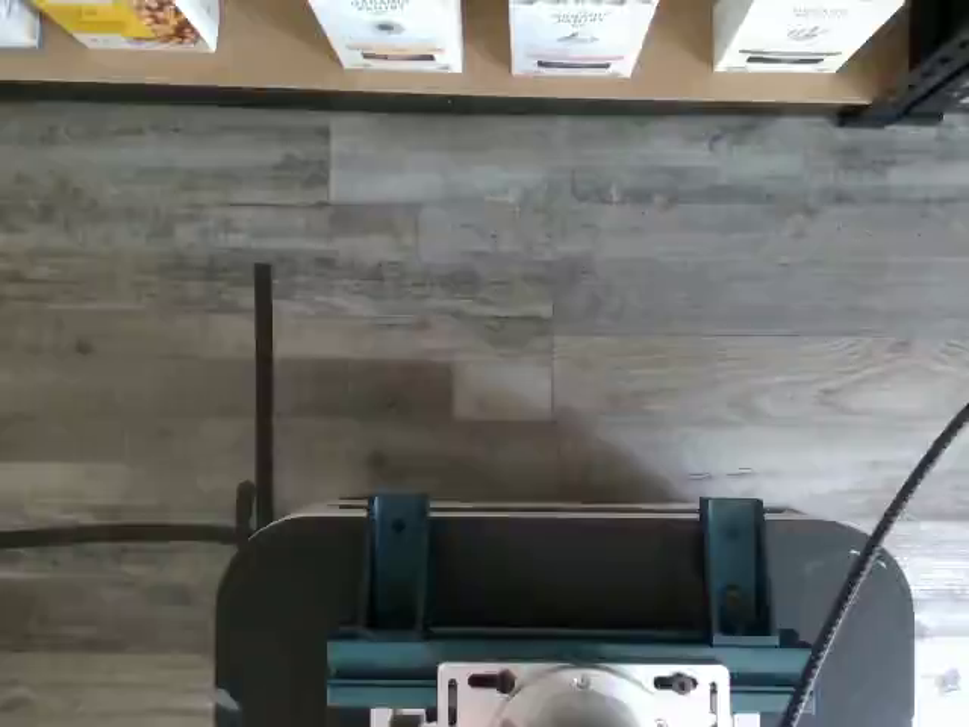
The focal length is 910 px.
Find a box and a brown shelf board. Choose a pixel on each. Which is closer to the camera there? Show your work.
Box: at (806, 37), depth ≈ 81.2 cm
Brown shelf board: at (274, 46), depth ≈ 93.0 cm
Depths: 81.2 < 93.0
Closer: box
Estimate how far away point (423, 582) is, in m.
0.612
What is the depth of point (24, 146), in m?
1.008
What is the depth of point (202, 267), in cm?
100.6
